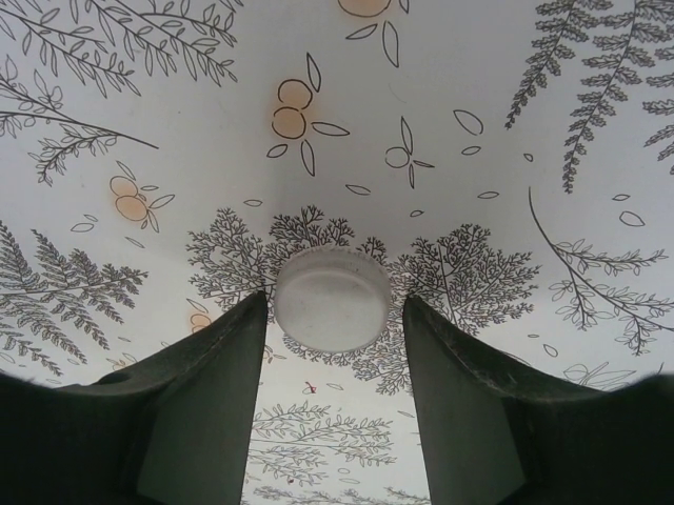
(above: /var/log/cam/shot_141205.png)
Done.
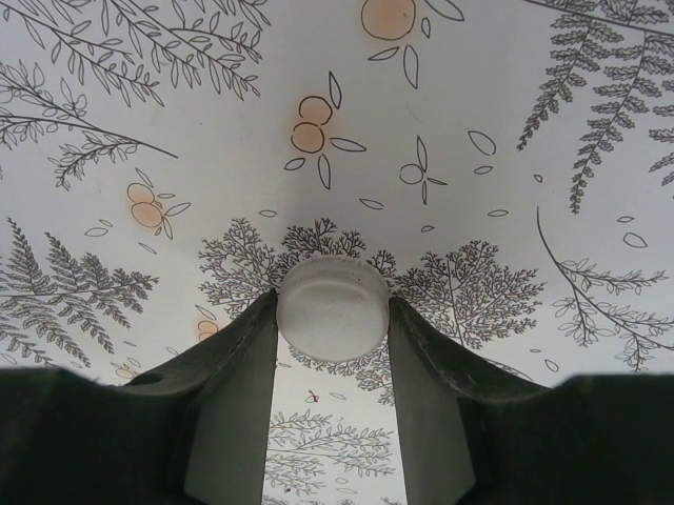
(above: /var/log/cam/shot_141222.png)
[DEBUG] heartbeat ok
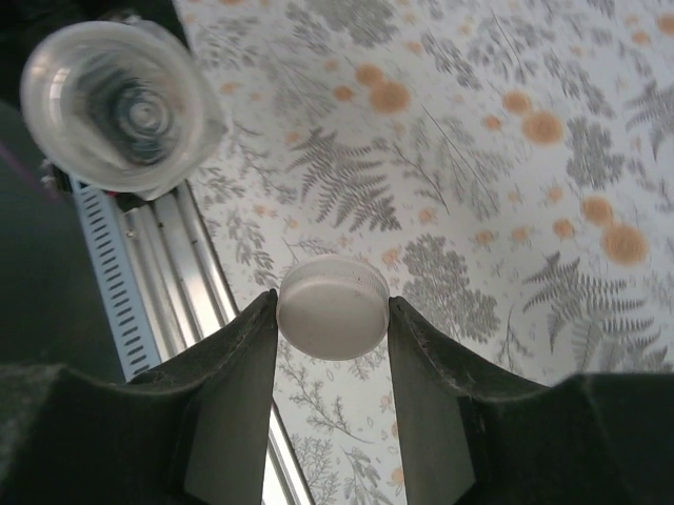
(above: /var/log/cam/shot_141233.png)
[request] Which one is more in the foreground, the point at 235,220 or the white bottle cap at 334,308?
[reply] The white bottle cap at 334,308
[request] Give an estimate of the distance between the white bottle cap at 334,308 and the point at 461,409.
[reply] 7.7cm
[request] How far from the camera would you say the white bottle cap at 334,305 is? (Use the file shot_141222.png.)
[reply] 13.5cm
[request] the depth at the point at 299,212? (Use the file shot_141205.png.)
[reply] 13.0cm
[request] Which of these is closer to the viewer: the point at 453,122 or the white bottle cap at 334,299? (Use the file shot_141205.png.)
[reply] The point at 453,122
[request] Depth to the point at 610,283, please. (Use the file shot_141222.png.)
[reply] 13.6cm
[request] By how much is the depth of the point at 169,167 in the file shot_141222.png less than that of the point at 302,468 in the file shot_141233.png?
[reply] 25.0cm
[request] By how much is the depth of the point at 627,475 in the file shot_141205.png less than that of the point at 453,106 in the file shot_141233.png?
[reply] 43.0cm
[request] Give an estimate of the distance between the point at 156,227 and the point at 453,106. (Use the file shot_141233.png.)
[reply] 36.5cm
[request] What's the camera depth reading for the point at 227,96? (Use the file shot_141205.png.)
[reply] 11.1cm
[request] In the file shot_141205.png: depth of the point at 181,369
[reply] 8.1cm
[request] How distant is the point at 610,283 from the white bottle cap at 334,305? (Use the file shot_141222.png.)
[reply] 9.2cm
